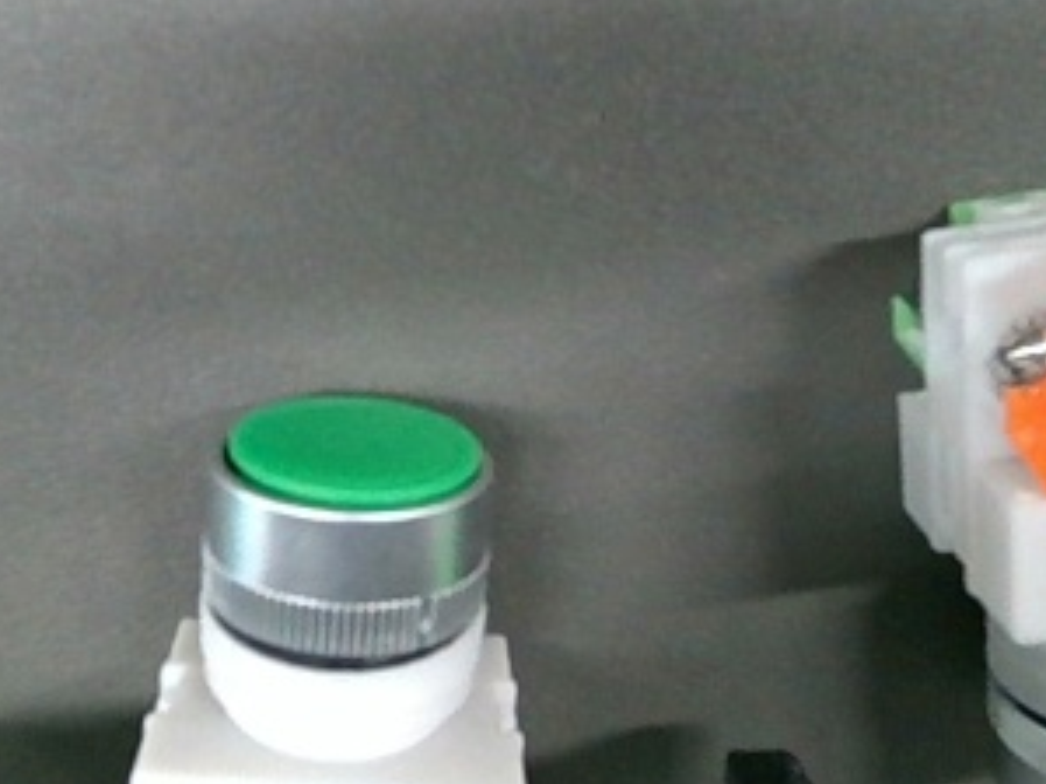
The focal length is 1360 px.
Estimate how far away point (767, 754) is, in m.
0.15
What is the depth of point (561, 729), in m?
0.15
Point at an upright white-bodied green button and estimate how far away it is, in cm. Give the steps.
Location: (341, 694)
Edge pixels: (145, 736), (523, 736)
Size in the image = 523 - 145 = 378 px
Actual size ~ 3.6 cm
Distance = focal length * actual size / size in the image = 1360 * 3.6 / 378 = 13.0 cm
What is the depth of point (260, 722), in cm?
12.5
